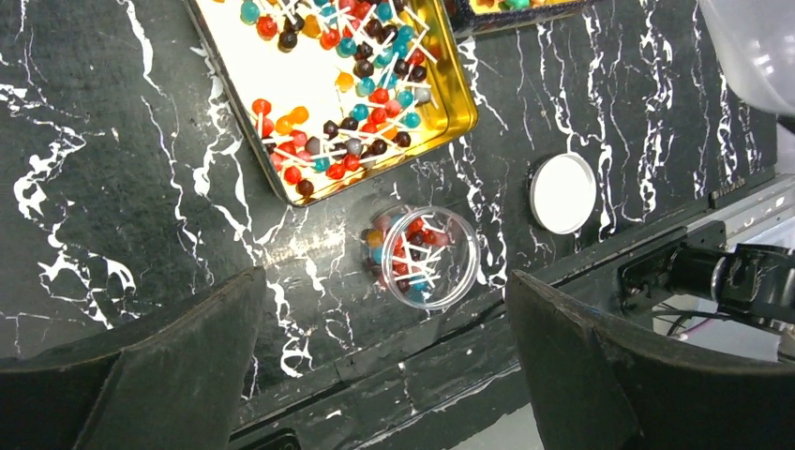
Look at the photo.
[request] Along the approach direction, how far must the gripper still advance to reach the jar near (x=426, y=269)?
[reply] Roughly 12 cm.
[request] What's the horizontal offset of the translucent scoop from the tool tip in this view?
[reply] 15 cm right.
[request] In 3D, how far are the fingertips from the square gold metal tin near (x=451, y=119)?
[reply] Roughly 25 cm.
[request] Are the gripper fingertips closer than 20 cm to the round white lid? Answer yes or no.
[reply] No.
[request] Distance the end effector must still advance to draw level with the translucent scoop?
[reply] Roughly 9 cm.
[request] Determine if the jar near (x=426, y=269) is positioned left of the end effector. Answer yes or no.
[reply] No.
